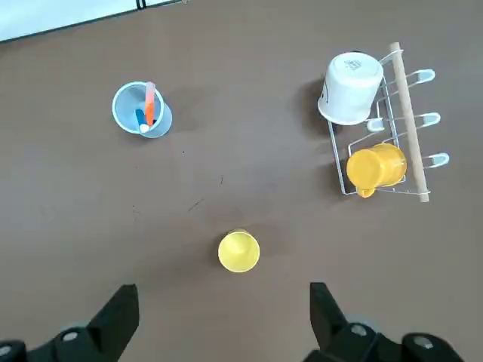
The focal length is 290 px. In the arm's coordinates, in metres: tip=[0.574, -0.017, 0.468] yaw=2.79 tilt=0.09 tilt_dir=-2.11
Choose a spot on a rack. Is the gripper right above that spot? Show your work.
Rack: at (413, 128)
Where the gripper would land: (235, 202)
Error right in the picture ≈ 0.274 m
Error up in the picture ≈ 0.126 m
Picture right, in the arm's axes = (cos(yaw), sin(yaw)) = (cos(2.79), sin(2.79)) = (-0.939, 0.344)
Picture up, in the arm's axes = (-sin(yaw), cos(yaw)) = (-0.344, -0.939)
Move = error right × picture right + error up × picture up = 0.274 × (-0.939, 0.344) + 0.126 × (-0.344, -0.939) = (-0.301, -0.024) m
New position = tip + move = (0.574, -0.017) + (-0.301, -0.024) = (0.273, -0.041) m
Distance to move = √((-0.301)² + (-0.024)²) = 0.302 m
Lined up (within 0.02 m)? 0.302 ≥ 0.02, so no
